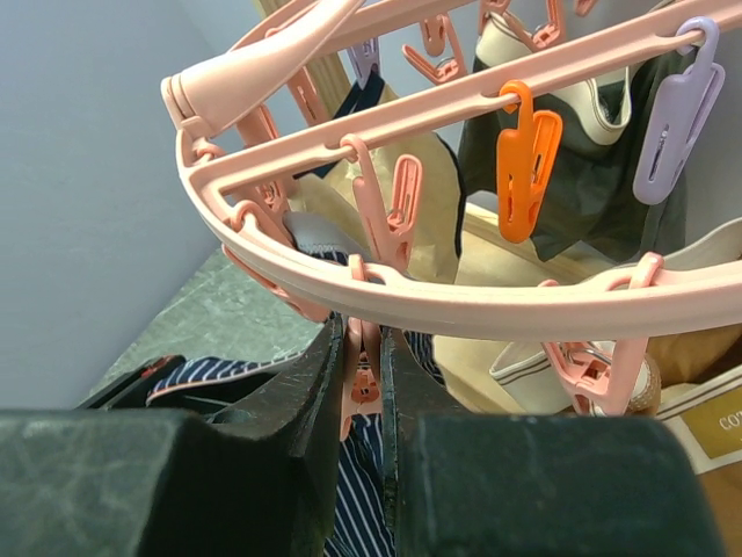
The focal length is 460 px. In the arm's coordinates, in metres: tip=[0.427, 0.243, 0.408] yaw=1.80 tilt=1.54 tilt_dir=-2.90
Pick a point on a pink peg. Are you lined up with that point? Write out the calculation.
Pink peg: pixel (369, 360)
Spot straight below the gripper: (363, 332)
Offset right in the picture ≈ 0.003 m
Offset up in the picture ≈ -0.011 m
Picture right, in the arm's axes = (cos(yaw), sin(yaw)) = (cos(1.80), sin(1.80)) = (-0.227, 0.974)
Picture up, in the arm's axes = (-sin(yaw), cos(yaw)) = (-0.974, -0.227)
Move = offset right × picture right + offset up × picture up = 0.003 × (-0.227, 0.974) + (-0.011) × (-0.974, -0.227) = (0.010, 0.005) m
New position = tip + move = (0.427, 0.243) + (0.010, 0.005) = (0.437, 0.248) m
Length of the move = √(0.010² + 0.005²) = 0.011 m
Lined up (within 0.02 m)? 0.011 < 0.02, so yes
